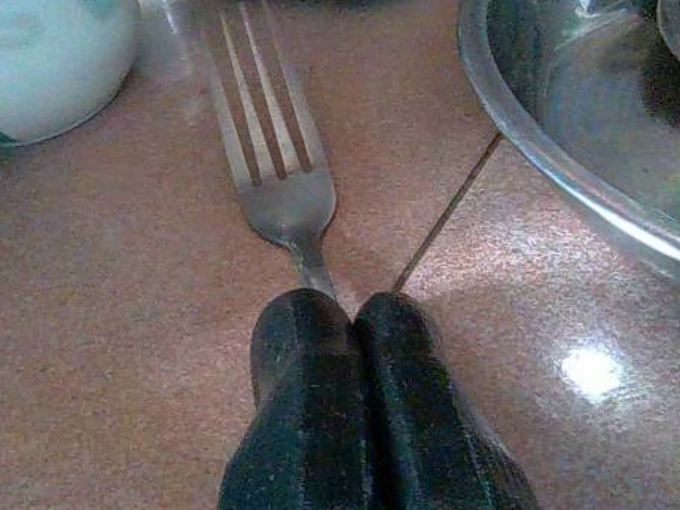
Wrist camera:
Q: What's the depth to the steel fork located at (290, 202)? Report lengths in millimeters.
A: 136
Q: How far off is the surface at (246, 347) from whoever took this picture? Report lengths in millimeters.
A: 114
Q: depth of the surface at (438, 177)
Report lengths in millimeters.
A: 134
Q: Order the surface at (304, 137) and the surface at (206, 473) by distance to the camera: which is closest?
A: surface at (206, 473)
